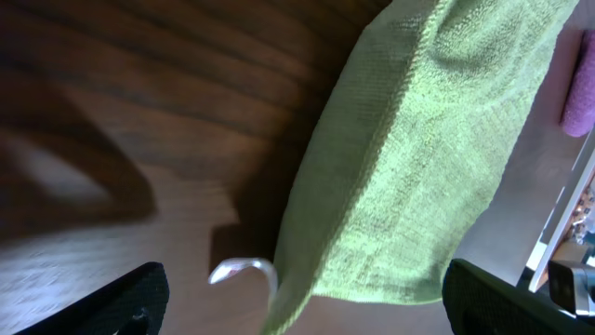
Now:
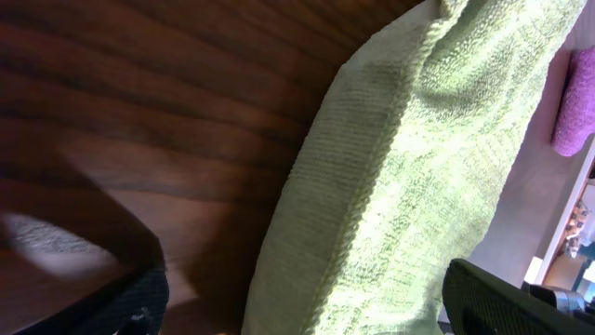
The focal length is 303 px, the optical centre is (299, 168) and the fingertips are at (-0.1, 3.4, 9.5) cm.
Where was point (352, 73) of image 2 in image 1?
[376, 31]
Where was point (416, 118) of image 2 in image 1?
[429, 78]
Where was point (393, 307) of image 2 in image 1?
[402, 262]
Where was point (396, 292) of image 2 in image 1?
[405, 248]
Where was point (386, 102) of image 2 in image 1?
[405, 53]
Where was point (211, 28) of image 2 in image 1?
out of view
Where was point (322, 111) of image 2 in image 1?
[348, 64]
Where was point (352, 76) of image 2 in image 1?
[376, 33]
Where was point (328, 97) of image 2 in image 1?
[354, 53]
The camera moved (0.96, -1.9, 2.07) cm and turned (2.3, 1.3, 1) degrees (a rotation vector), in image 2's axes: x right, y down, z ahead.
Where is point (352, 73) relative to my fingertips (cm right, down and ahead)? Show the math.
Match in image 1: (376, 31)
Lens distortion: small
Without the rotation = (376, 31) rotated by (-2.3, -1.3, -1) degrees = (365, 45)
Disparity in y = 45 - 73 = -28 px
Pixels from centre = 45 - 168 = -123 px
Depth = (focal length · move down - pixels from centre · move ahead) / disparity = (303 · (-1.9) - (-123) · 2.07) / (-28) = (-575.7 - (-254.61)) / (-28) = -321.09 / (-28) = 11.5 cm
Right of the camera = (x - centre x) · depth / focal length = (352 - 299) · 11.5 / 303 = 2.0 cm
Down from the camera = (y - centre y) · depth / focal length = (73 - 168) · 11.5 / 303 = -3.6 cm
Offset = (right, down, depth) - fingertips = (2.0, -3.6, 11.5) - (-0.1, 3.4, 9.5) = (2.1, -7.0, 2.0) cm
Between the fingers? no
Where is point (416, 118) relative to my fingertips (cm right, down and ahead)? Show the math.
Match in image 1: (429, 78)
Lens distortion: small
Without the rotation = (429, 78) rotated by (-2.3, -1.3, -1) degrees = (418, 90)
Disparity in y = 90 - 118 = -28 px
Pixels from centre = 90 - 168 = -78 px
Depth = (focal length · move down - pixels from centre · move ahead) / disparity = (303 · (-1.9) - (-78) · 2.07) / (-28) = (-575.7 - (-161.46)) / (-28) = -414.24 / (-28) = 14.8 cm
Right of the camera = (x - centre x) · depth / focal length = (416 - 299) · 14.8 / 303 = 5.7 cm
Down from the camera = (y - centre y) · depth / focal length = (118 - 168) · 14.8 / 303 = -2.4 cm
Offset = (right, down, depth) - fingertips = (5.7, -2.4, 14.8) - (-0.1, 3.4, 9.5) = (5.8, -5.8, 5.3) cm
Between the fingers? no
